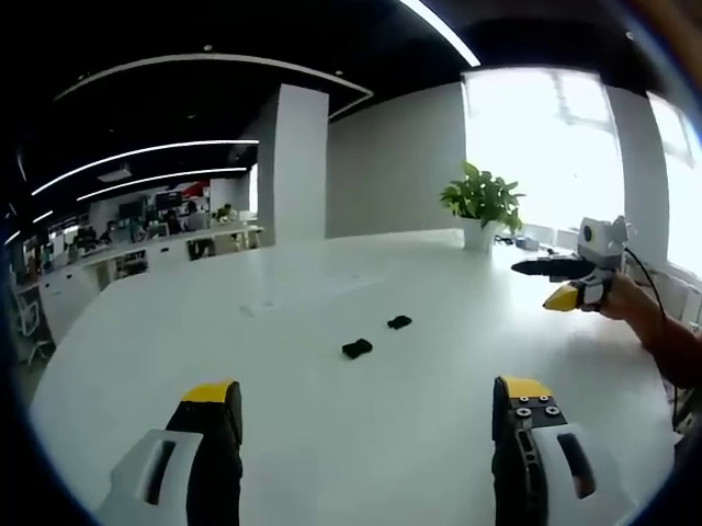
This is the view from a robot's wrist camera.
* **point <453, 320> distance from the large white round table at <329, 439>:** 9.6 in
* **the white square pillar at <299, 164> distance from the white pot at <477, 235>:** 87.2 in
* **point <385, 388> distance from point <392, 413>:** 1.2 in
